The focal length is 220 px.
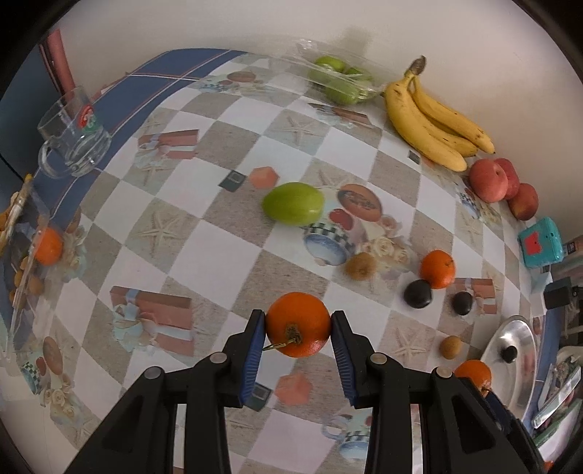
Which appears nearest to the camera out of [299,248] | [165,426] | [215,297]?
[165,426]

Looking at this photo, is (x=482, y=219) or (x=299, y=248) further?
(x=482, y=219)

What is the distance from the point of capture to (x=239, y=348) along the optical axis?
0.085 metres

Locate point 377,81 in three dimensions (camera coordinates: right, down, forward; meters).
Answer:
(0.126, -0.268, 0.249)

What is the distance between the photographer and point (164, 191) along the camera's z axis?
203mm

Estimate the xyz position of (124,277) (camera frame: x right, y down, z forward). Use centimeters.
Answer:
(-16.6, 2.0, 17.0)

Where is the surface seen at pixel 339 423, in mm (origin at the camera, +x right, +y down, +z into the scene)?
(39, 149, 157)

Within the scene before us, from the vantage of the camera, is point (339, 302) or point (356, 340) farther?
point (339, 302)

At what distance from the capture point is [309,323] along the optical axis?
0.110 meters

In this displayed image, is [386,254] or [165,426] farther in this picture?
[386,254]

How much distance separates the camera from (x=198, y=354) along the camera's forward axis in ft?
0.533

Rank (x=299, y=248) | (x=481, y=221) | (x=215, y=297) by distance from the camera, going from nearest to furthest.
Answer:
1. (x=215, y=297)
2. (x=299, y=248)
3. (x=481, y=221)

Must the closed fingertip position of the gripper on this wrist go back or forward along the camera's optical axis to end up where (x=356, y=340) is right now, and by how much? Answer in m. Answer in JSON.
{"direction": "back", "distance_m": 0.038}

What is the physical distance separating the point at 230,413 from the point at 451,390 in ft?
0.555

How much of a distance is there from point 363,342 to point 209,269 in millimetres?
144

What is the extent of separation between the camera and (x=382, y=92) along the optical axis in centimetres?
24.7

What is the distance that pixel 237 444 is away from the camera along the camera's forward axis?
0.141 metres

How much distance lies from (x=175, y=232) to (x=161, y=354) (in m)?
0.114

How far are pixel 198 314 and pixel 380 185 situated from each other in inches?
9.15

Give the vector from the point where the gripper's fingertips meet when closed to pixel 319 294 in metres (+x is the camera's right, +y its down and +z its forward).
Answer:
(0.021, -0.002, 0.063)

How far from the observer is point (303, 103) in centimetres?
26.8

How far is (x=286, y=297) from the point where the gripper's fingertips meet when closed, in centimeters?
1.6

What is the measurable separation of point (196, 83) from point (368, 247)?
0.367 meters

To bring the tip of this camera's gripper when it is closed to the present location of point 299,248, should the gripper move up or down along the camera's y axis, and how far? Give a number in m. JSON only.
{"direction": "up", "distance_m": 0.042}

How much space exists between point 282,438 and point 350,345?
138mm

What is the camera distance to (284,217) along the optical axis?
0.186 m

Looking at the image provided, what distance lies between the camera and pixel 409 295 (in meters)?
0.192
